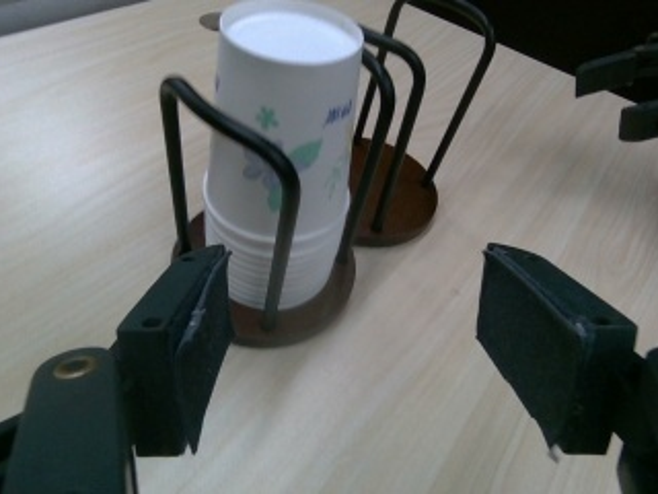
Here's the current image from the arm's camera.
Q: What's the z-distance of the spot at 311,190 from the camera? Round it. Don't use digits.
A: Nineteen centimetres
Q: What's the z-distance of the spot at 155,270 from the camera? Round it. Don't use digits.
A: Twenty-six centimetres
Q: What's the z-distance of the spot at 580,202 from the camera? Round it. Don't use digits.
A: Thirty-seven centimetres
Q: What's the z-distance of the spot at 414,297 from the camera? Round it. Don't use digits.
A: Twenty-seven centimetres
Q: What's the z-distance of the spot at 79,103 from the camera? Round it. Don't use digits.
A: Thirty-four centimetres
